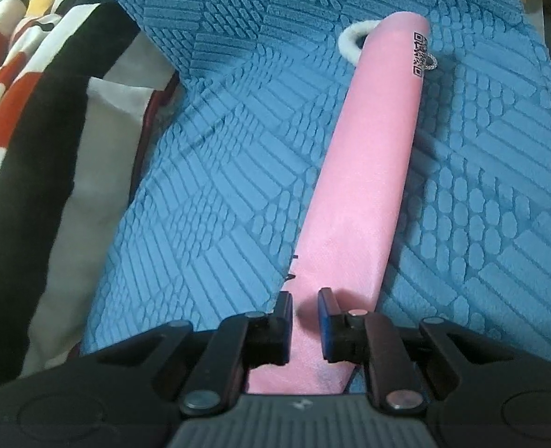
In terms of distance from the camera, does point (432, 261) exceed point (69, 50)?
no
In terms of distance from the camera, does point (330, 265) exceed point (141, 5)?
no
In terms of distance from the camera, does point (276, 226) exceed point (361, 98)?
yes
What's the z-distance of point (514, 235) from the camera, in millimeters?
125
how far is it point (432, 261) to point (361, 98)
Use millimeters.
86
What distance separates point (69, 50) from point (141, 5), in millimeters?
91
